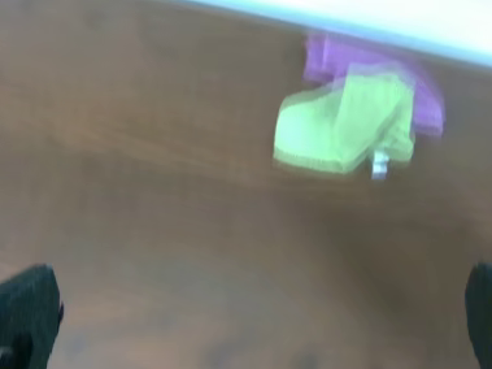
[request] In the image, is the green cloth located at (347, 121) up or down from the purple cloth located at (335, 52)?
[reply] Down.
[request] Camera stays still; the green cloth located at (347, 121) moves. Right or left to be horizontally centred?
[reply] Left.
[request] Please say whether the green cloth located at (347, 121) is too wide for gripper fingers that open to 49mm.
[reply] Yes.
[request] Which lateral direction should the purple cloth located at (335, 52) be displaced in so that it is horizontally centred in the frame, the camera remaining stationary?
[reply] Left.
